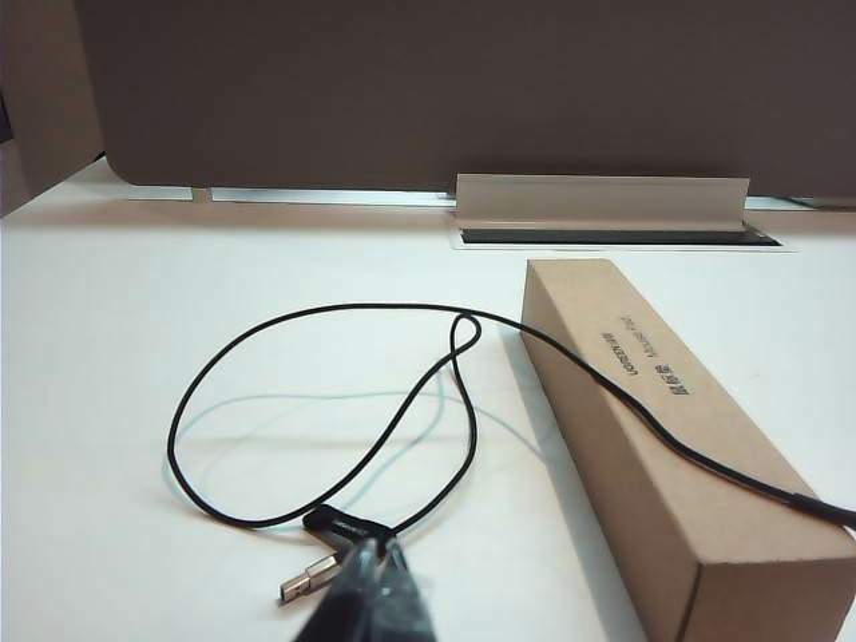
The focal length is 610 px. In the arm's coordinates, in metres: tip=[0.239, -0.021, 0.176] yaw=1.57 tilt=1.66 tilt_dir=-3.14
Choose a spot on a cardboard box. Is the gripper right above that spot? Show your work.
Cardboard box: pixel (682, 502)
Spot straight below the gripper: below the picture
Error right in the picture ≈ 0.106 m
Error up in the picture ≈ 0.121 m
Picture right, in the arm's axes = (cos(yaw), sin(yaw)) = (cos(1.57), sin(1.57)) = (0.001, 1.000)
Picture up, in the arm's axes = (-sin(yaw), cos(yaw)) = (-1.000, 0.001)
Move = error right * picture right + error up * picture up = 0.106 * (0.001, 1.000) + 0.121 * (-1.000, 0.001) = (-0.121, 0.106) m
Goal = tip + move = (0.239, -0.021) + (-0.121, 0.106) = (0.118, 0.085) m
Length of the move = sqrt((-0.121)^2 + 0.106^2) = 0.161 m
Lined up (within 0.02 m)? 0.161 >= 0.02, so no
